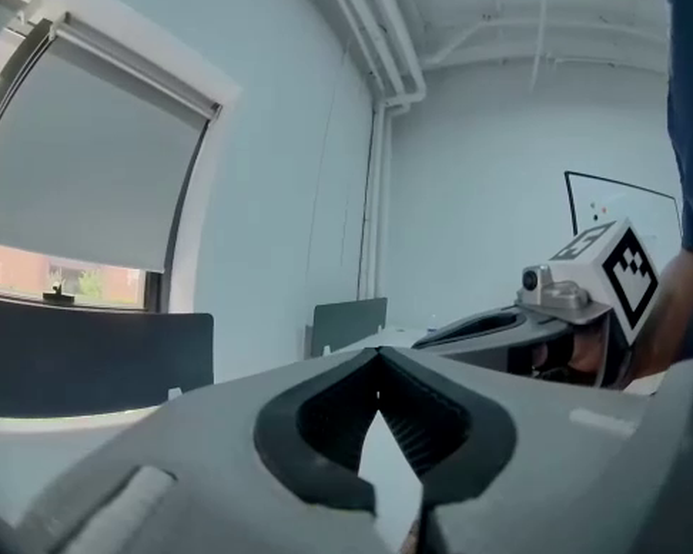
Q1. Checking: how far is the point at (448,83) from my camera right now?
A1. about 1.48 meters

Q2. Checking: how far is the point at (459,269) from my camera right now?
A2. about 1.44 meters

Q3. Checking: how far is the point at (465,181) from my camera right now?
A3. about 1.42 meters

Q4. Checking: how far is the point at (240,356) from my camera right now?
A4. about 0.74 meters

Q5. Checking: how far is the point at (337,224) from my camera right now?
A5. about 1.22 meters

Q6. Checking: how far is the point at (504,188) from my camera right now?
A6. about 1.28 meters

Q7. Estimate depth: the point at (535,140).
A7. about 1.13 meters

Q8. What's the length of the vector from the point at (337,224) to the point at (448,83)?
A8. about 1.97 meters

